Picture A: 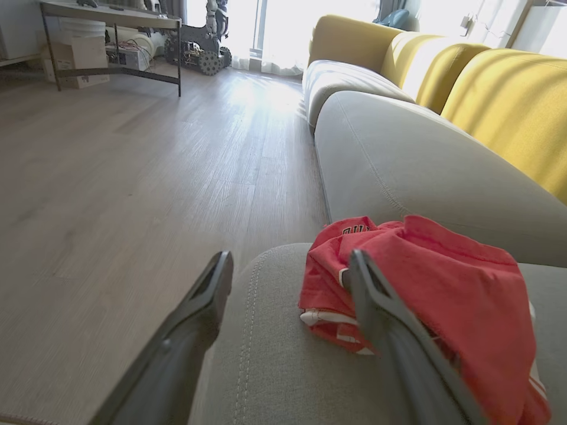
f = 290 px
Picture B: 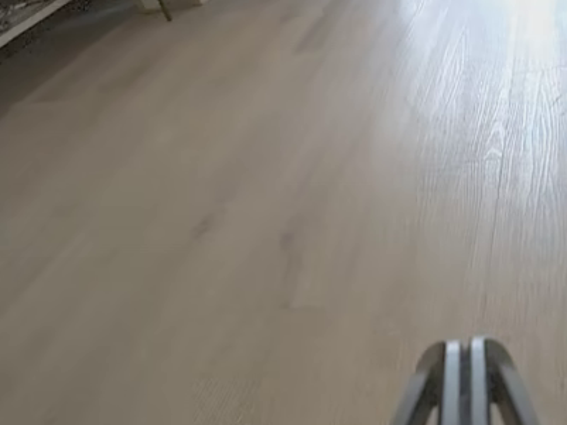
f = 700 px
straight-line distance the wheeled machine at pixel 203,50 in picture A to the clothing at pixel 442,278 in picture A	11.0 ft.
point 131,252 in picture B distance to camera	4.0 ft.
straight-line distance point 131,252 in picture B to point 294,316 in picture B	1.3 ft.
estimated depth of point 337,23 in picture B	6.2 ft.
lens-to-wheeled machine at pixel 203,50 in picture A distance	9.7 ft.
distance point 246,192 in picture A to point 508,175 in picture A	2.9 ft.
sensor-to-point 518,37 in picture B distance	4.7 ft.
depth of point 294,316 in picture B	3.0 ft.
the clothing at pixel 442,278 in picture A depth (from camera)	0.6 ft.
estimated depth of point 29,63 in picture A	6.8 ft.
